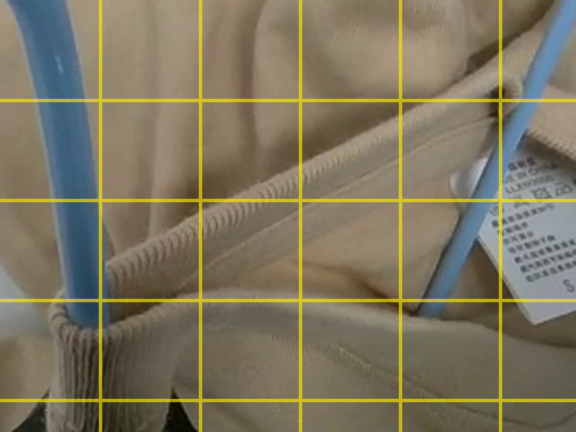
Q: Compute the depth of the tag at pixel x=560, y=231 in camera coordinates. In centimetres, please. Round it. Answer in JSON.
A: {"result_cm": 16}
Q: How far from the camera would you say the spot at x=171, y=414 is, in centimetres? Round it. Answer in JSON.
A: {"result_cm": 11}
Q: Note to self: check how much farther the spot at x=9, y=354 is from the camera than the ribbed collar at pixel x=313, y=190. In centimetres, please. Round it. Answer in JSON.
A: {"result_cm": 5}
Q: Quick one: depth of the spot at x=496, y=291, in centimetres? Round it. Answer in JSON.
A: {"result_cm": 16}
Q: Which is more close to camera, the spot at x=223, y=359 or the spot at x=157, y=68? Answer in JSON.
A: {"result": "spot at x=223, y=359"}
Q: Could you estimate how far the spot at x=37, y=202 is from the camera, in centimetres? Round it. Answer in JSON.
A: {"result_cm": 19}
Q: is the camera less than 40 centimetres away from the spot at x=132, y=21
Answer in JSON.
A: {"result": true}
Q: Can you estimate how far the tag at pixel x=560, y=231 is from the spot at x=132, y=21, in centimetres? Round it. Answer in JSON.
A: {"result_cm": 10}
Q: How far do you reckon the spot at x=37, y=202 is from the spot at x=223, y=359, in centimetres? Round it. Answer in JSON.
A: {"result_cm": 7}
